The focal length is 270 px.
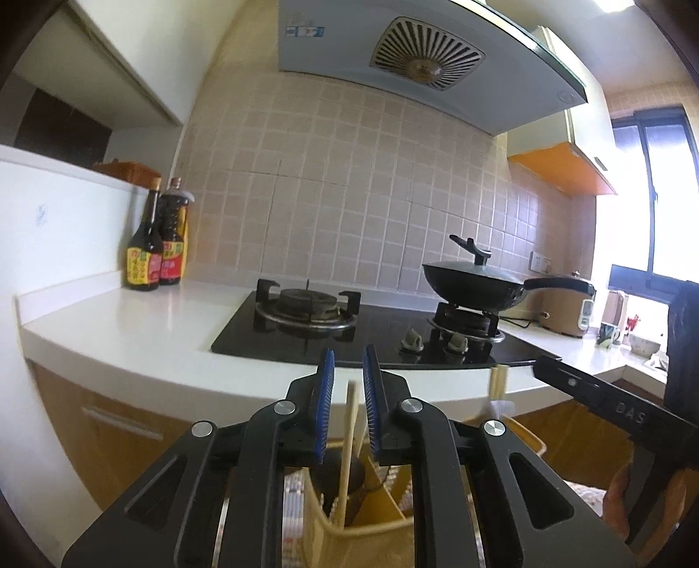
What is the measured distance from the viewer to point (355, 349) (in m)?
0.42

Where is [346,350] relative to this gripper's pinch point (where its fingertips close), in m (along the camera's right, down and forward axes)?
(-0.004, 0.061, 0.282)

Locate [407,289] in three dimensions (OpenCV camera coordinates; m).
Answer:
(0.203, -0.002, 0.921)

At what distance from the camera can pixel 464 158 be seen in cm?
88.3

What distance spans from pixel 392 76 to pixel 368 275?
2.376 ft

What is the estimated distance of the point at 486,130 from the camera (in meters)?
0.87

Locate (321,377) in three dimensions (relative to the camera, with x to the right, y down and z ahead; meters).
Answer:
(-0.011, 0.034, 0.098)

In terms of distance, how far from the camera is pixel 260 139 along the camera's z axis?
73.0 cm

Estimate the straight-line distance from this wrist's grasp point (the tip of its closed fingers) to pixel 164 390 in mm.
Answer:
230

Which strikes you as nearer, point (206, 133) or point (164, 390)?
point (164, 390)

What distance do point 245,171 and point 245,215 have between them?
14.4cm

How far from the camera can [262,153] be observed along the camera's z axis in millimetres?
742

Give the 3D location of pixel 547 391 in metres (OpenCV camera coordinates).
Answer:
(0.350, 0.180, 0.353)

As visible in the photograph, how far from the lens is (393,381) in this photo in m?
0.10

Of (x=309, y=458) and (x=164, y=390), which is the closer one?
(x=309, y=458)

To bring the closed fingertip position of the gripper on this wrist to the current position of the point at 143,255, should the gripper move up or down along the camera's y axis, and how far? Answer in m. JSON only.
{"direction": "up", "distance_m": 0.113}

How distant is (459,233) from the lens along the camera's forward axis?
0.93m

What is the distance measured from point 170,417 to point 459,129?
1.18m

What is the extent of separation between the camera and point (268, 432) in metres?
0.07

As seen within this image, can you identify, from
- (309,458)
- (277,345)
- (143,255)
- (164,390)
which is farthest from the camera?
(143,255)

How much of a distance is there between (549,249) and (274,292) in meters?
1.26

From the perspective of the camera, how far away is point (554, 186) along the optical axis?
1004 mm

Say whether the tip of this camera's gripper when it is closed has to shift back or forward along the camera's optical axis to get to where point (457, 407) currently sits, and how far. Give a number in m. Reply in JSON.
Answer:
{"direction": "forward", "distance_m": 0.174}

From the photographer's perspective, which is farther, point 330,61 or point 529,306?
point 529,306

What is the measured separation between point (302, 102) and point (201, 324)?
766mm

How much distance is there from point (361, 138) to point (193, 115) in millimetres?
595

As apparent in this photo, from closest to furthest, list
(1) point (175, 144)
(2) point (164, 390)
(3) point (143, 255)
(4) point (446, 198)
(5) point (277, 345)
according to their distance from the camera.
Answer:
(2) point (164, 390) → (5) point (277, 345) → (3) point (143, 255) → (1) point (175, 144) → (4) point (446, 198)
